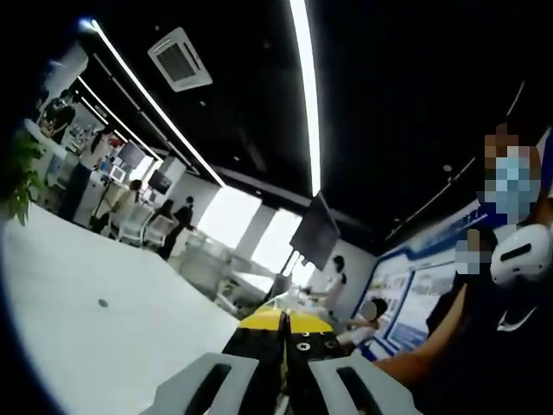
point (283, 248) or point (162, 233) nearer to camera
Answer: Point (162, 233)
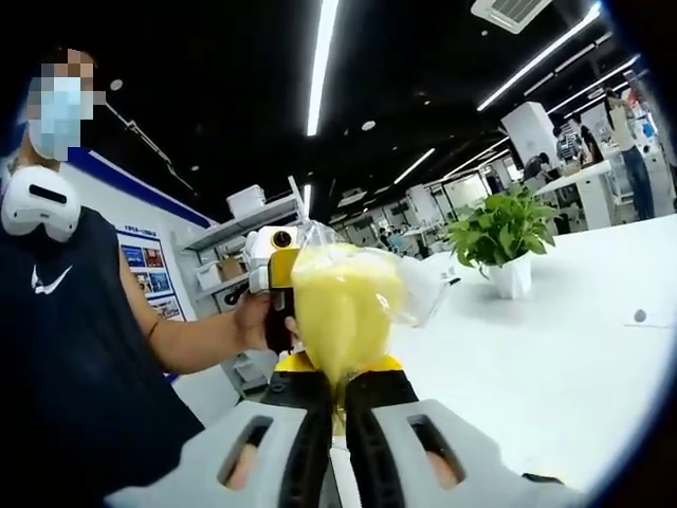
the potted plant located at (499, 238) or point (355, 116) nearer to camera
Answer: The potted plant located at (499, 238)
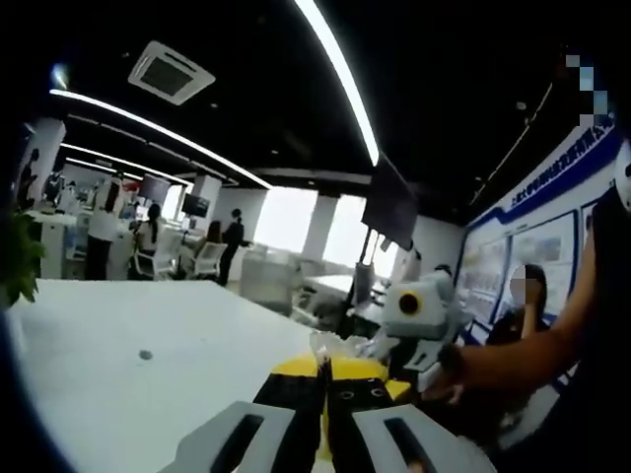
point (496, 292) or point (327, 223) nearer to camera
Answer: Point (496, 292)
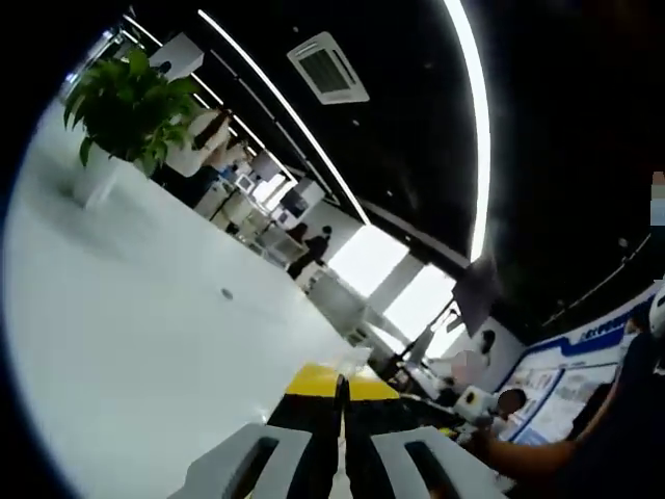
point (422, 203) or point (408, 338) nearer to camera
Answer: Point (422, 203)
